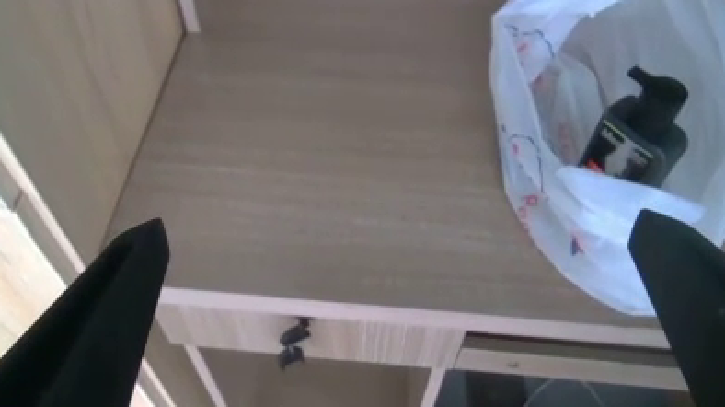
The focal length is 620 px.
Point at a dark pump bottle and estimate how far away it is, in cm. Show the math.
Position in the image: (637, 146)
Endpoints: (604, 113), (684, 145)
Size in pixels = √((684 − 604)² + (145 − 113)²) = 86 px
Physical size ≈ 6.3 cm
Depth = focal length × physical size / size in pixels = 620 × 6.3 / 86 = 45.4 cm
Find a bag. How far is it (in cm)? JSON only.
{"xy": [621, 8], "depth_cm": 61.4}
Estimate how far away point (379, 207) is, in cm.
55.6
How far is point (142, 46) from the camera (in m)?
0.584
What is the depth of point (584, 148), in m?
0.580
